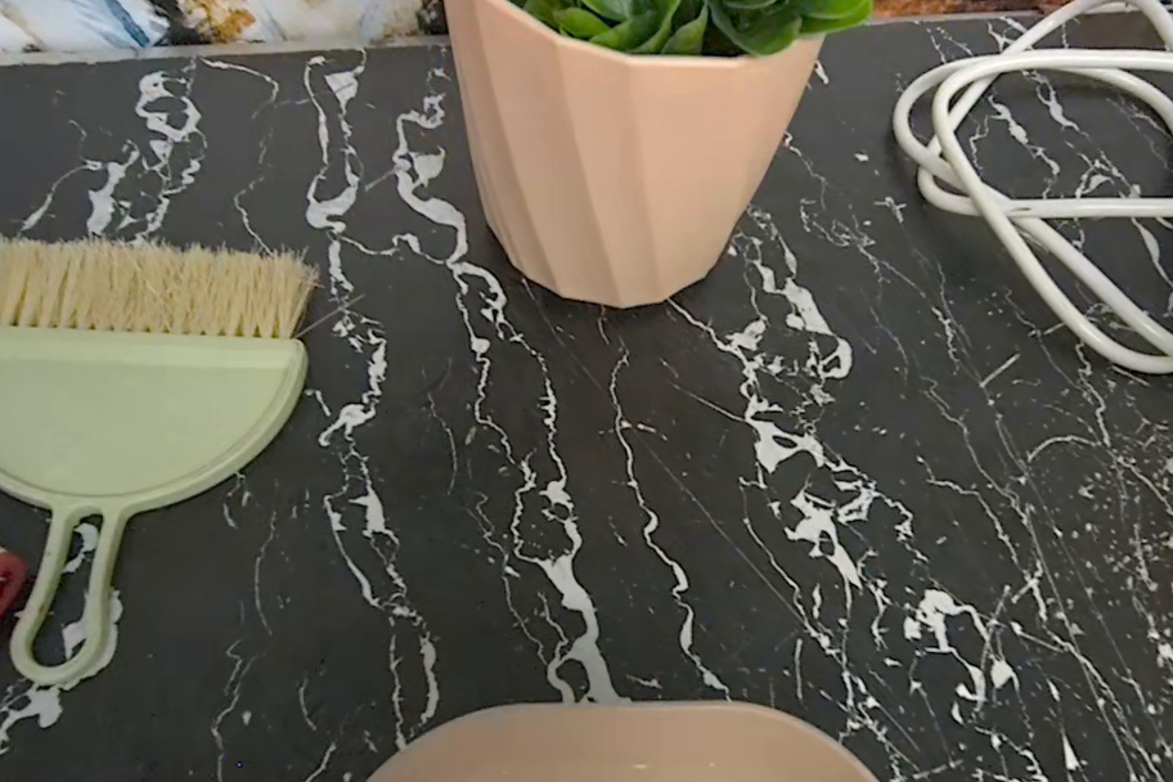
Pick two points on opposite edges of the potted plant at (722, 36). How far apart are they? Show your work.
Real size ≈ 13.0 cm
Opposite edges: (460, 80), (867, 12)
Size in the image = sqrt((867 - 460)^2 + (80 - 12)^2) = 413 px
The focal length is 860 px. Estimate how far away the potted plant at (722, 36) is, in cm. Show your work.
Distance = focal length * real size / size in the image = 860 * 13.0 / 413 = 27.1 cm
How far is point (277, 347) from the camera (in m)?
0.32
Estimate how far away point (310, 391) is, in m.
0.32
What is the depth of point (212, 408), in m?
0.30
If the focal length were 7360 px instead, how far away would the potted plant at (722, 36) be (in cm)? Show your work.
Distance = focal length * real size / size in the image = 7360 * 13.0 / 413 = 231.7 cm
